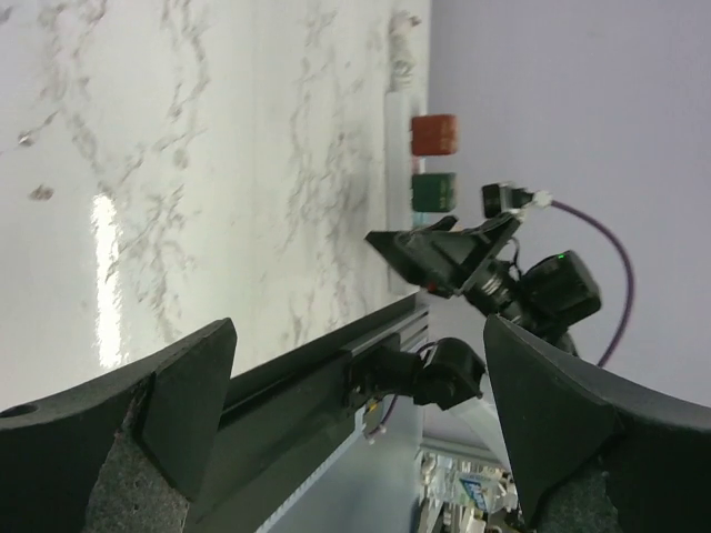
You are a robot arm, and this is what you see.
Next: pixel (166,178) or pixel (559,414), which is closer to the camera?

Pixel (559,414)

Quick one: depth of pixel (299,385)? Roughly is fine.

0.45 metres

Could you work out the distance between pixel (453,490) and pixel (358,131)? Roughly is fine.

0.86 metres

